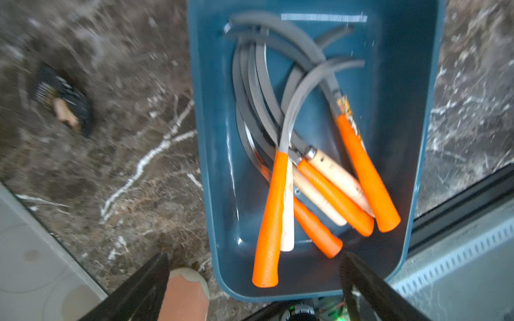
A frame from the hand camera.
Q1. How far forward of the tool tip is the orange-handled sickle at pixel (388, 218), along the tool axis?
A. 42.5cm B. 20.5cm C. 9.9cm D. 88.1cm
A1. C

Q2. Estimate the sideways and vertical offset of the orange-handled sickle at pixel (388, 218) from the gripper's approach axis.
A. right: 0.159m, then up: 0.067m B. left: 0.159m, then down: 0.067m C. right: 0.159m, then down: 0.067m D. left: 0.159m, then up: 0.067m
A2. C

